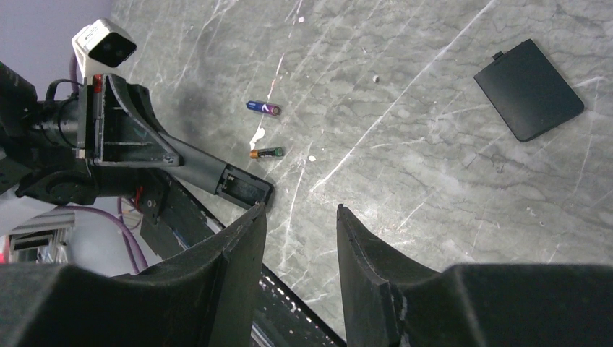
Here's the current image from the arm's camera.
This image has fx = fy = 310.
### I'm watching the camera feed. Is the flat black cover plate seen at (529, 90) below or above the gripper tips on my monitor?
above

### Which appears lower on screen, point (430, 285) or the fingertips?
point (430, 285)

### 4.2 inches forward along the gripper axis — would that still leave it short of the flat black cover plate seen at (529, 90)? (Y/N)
N

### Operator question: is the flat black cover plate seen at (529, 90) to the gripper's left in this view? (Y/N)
N

